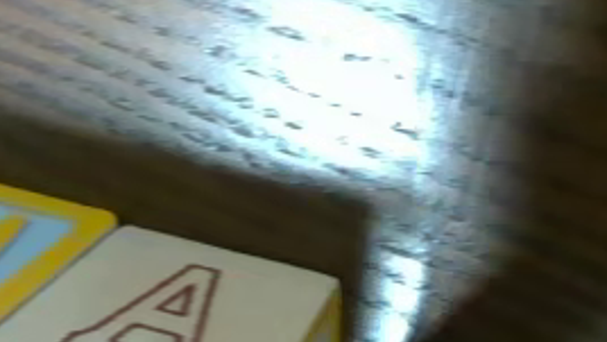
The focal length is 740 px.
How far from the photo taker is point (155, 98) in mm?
89

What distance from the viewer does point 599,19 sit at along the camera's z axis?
0.065 m

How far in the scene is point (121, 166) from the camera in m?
0.096

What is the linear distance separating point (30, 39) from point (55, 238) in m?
0.024

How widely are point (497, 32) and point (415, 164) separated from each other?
17mm

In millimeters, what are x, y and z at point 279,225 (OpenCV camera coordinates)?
(-2, 7, 90)

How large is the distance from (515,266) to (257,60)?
3.6 centimetres

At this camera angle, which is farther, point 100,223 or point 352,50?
point 100,223

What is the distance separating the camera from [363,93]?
7.8 centimetres

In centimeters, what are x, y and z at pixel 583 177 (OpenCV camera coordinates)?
(2.9, 0.1, 7.2)

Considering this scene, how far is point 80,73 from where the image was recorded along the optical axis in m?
0.092

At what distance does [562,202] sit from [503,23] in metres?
0.020

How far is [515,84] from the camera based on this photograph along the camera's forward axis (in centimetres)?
7.1

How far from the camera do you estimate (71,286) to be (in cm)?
9.1

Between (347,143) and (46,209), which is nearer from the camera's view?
(347,143)

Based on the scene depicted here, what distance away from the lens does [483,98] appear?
73 mm

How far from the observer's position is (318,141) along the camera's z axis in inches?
3.26

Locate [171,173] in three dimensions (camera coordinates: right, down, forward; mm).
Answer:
(-16, 0, 93)
